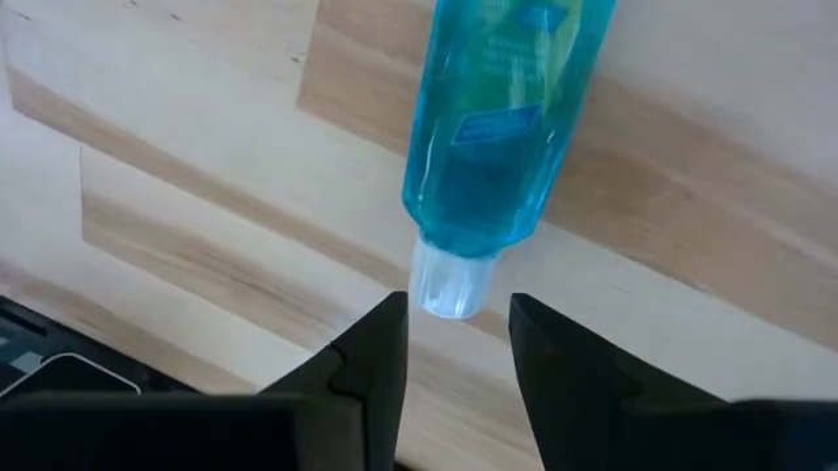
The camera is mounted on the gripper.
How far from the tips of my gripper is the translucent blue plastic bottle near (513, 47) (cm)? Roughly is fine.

Approximately 6 cm.

